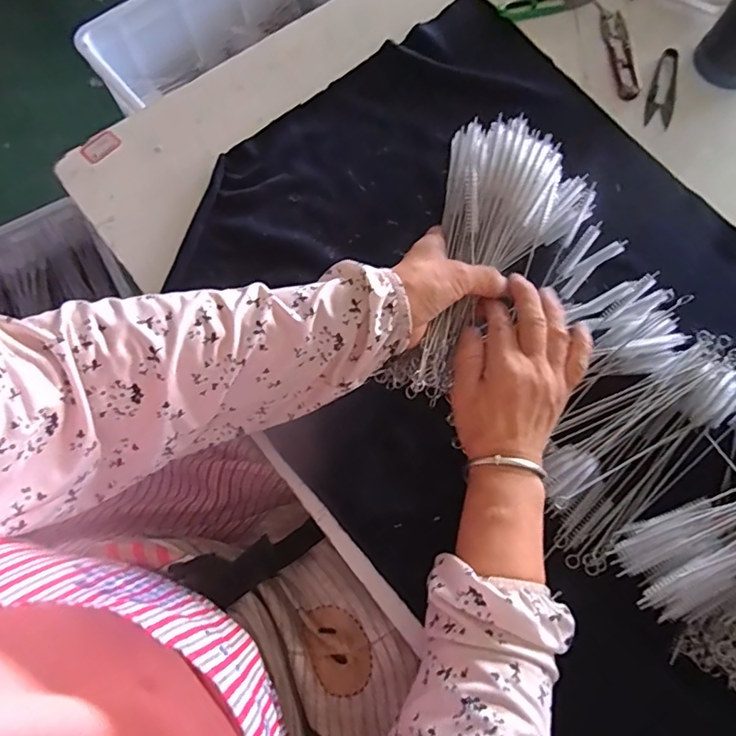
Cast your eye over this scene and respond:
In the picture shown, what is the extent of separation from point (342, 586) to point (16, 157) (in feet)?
4.750

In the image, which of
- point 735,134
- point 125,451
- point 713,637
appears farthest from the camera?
point 735,134

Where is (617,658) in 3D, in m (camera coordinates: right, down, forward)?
(0.265, 0.309, 0.567)

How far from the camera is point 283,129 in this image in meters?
0.531

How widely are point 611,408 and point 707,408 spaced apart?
0.073m

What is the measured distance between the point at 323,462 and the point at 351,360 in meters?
0.131

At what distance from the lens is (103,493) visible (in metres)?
0.340

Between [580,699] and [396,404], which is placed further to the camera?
[580,699]

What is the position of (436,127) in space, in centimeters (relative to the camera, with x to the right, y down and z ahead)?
(6.8, -23.9, 53.1)

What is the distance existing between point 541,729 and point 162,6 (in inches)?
42.21

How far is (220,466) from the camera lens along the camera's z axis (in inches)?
18.86

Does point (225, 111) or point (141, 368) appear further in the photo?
point (225, 111)

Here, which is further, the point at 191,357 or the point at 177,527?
the point at 177,527

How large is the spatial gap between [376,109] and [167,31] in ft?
1.929

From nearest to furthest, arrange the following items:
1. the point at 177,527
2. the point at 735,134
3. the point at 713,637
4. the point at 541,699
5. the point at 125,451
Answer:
the point at 541,699, the point at 125,451, the point at 713,637, the point at 177,527, the point at 735,134

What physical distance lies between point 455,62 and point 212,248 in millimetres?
320

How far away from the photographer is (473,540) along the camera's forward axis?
0.358 m

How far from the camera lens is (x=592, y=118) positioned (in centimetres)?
54.7

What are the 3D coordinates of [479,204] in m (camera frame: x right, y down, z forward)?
(0.087, -0.127, 0.414)

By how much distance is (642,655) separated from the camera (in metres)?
0.554

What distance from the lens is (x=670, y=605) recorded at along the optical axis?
375mm

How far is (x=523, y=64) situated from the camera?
56.1 centimetres

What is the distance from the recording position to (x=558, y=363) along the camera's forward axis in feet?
1.302
